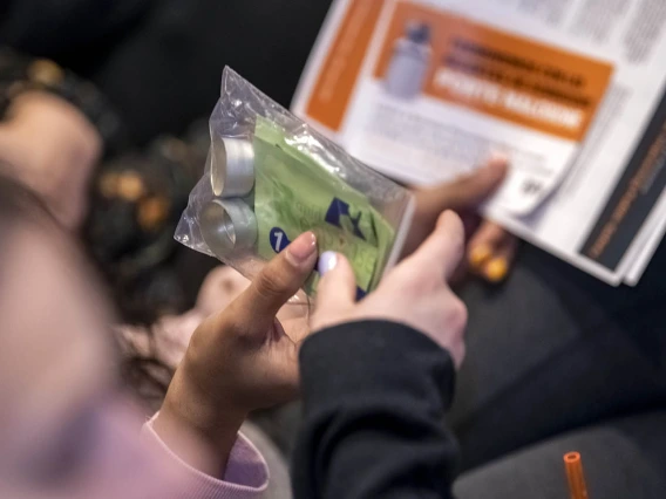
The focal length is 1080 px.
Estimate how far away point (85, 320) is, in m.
0.467
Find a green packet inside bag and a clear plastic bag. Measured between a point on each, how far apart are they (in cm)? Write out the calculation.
Green packet inside bag: at (314, 209), depth ≈ 49.7 cm
Clear plastic bag: at (287, 192), depth ≈ 49.7 cm
Difference across the image ≈ 1.5 cm
Depth difference = 49.7 - 49.7 = 0.0 cm
Total distance = √(difference across the image² + depth difference²) = √(1.5² + 0.0²) = 1.5 cm
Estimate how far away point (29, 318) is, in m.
0.449
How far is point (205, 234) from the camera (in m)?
0.510
